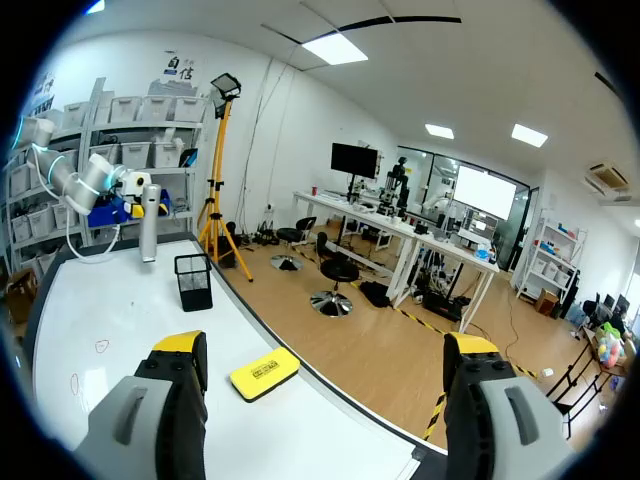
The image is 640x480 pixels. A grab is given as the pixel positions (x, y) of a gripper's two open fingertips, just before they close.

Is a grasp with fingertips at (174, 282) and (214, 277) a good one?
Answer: Yes

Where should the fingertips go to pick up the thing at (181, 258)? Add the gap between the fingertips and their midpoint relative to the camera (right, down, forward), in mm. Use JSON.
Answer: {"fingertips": [[173, 277], [213, 272]], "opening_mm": 90, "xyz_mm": [-275, 63, 376]}

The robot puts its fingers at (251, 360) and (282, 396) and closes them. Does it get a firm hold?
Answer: Yes

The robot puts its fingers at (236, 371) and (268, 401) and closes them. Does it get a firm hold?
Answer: Yes

